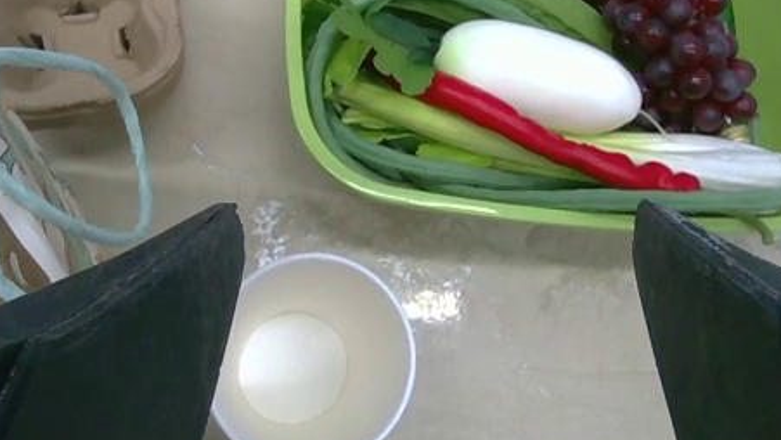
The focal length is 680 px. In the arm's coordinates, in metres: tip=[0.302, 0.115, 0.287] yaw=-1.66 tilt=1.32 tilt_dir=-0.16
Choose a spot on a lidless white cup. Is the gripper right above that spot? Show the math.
Lidless white cup: pixel (319, 390)
Going straight down, the gripper lands at: (323, 360)
Offset right in the picture ≈ -0.001 m
Offset up in the picture ≈ -0.016 m
Picture right, in the arm's axes = (cos(yaw), sin(yaw)) = (cos(-1.66), sin(-1.66)) = (-0.089, -0.996)
Picture up, in the arm's axes = (-sin(yaw), cos(yaw)) = (0.996, -0.089)
Move = offset right × picture right + offset up × picture up = -0.001 × (-0.089, -0.996) + (-0.016) × (0.996, -0.089) = (-0.016, 0.002) m
Target = tip + move = (0.302, 0.115) + (-0.016, 0.002) = (0.286, 0.117) m
Distance to move = √((-0.016)² + 0.002²) = 0.016 m
Lined up (within 0.02 m)? 0.016 < 0.02, so yes
